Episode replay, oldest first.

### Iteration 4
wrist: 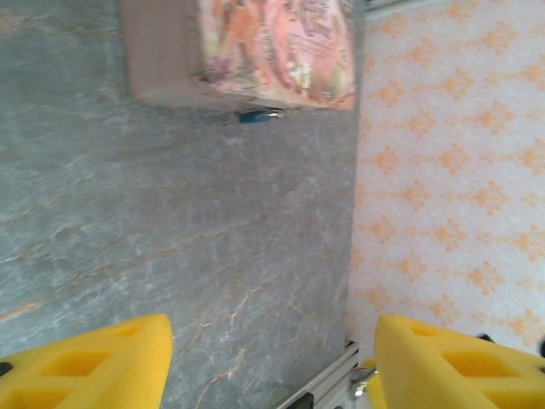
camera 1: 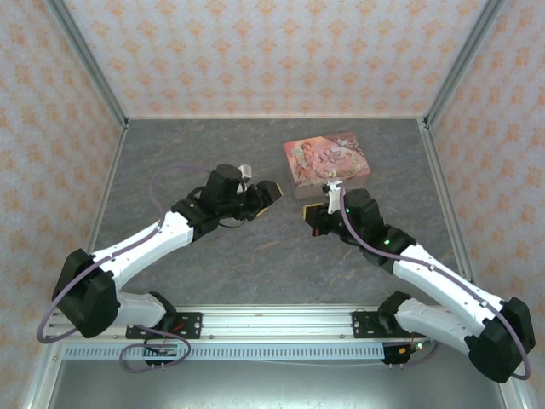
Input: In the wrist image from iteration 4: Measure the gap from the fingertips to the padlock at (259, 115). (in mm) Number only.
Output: 262

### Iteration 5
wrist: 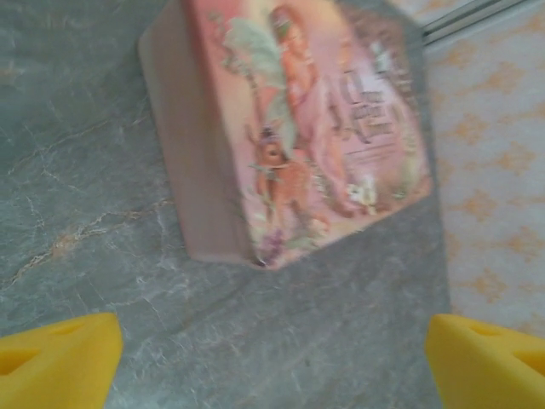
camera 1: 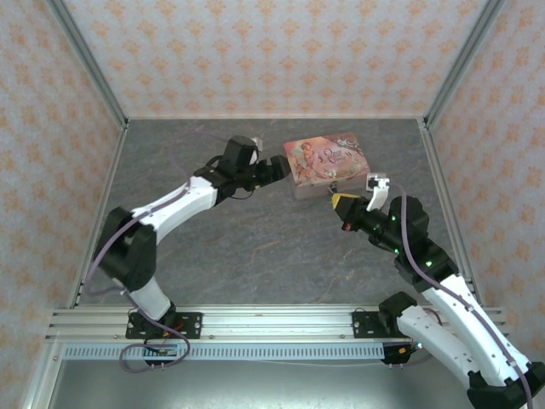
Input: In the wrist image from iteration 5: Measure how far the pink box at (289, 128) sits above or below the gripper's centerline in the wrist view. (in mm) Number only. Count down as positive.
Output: -23
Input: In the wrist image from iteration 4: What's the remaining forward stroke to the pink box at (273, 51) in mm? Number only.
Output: 218
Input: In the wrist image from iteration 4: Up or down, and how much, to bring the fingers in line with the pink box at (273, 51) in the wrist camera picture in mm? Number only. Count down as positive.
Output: -67
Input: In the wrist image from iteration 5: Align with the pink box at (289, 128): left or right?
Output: right
